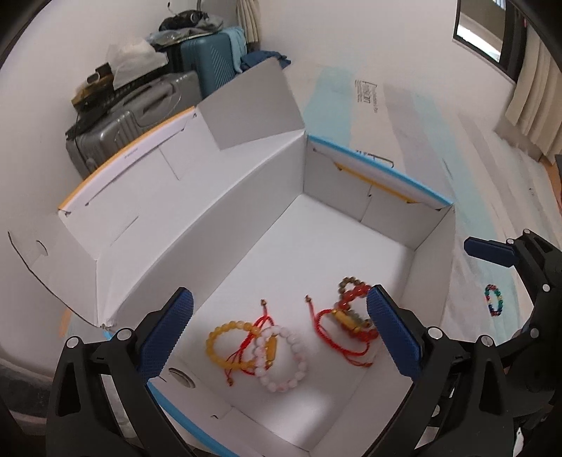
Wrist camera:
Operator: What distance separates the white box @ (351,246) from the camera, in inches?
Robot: Roughly 12.3 inches from the viewpoint.
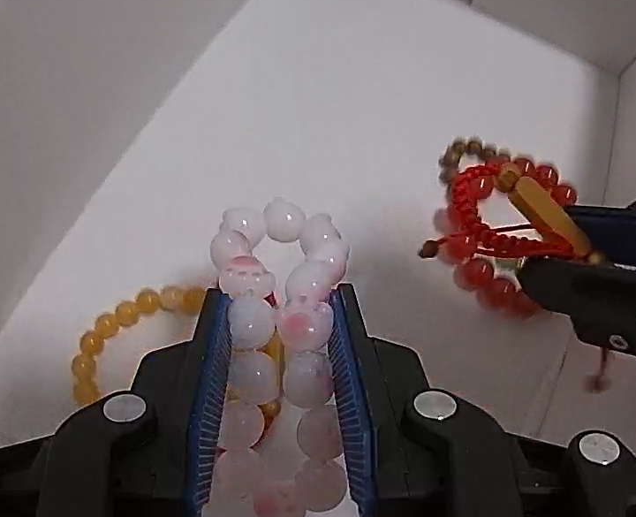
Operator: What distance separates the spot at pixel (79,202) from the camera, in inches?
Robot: Roughly 8.6 inches from the viewpoint.
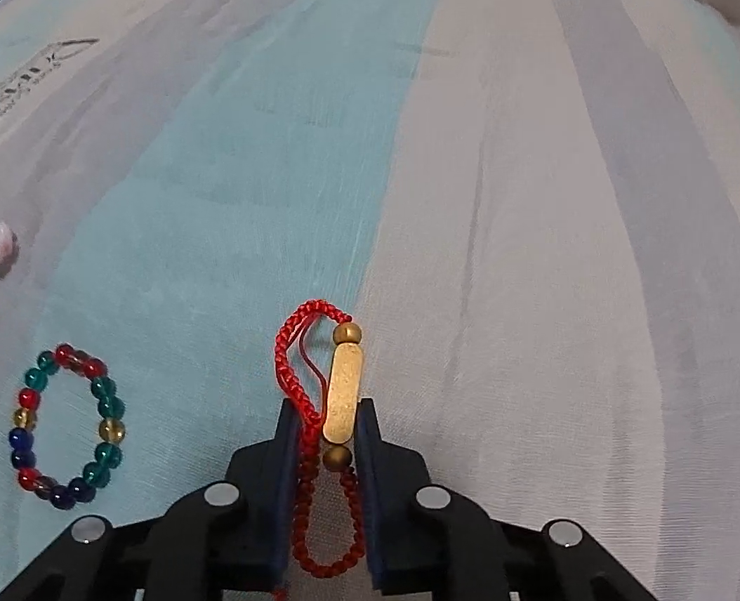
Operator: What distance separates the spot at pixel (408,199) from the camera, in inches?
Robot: Roughly 8.5 inches from the viewpoint.
